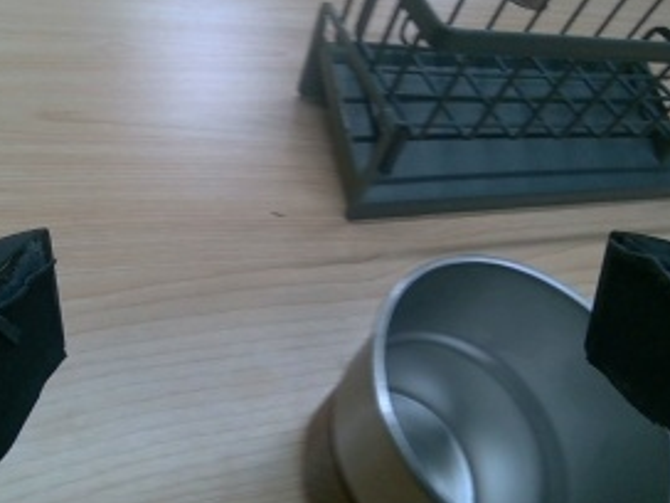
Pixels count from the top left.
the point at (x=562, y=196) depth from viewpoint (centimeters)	31
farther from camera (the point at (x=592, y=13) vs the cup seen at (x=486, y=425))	point at (x=592, y=13)
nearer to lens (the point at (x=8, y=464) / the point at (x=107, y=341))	point at (x=8, y=464)
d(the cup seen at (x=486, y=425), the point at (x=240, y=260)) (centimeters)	12
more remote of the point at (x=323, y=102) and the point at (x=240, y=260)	point at (x=323, y=102)
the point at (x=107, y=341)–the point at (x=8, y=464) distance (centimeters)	5
